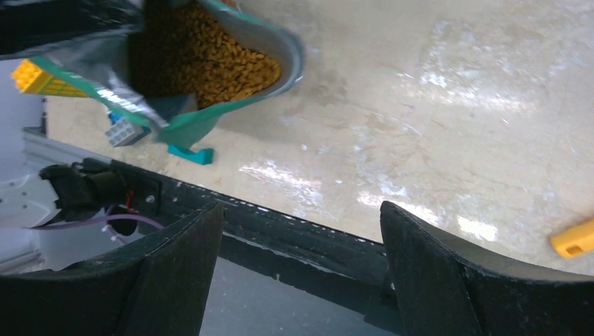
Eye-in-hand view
A straight line from the surface at (302, 284) to the surface at (192, 320) would be 38.8 centimetres long.
The estimated distance from the surface at (255, 183) to the surface at (479, 24) is 36.1 centimetres.
The straight-line distance between the surface at (241, 281) and the surface at (82, 236) is 39.9 centimetres.
In this photo, of the surface at (405, 28) and the surface at (241, 281), the more distant one is the surface at (241, 281).
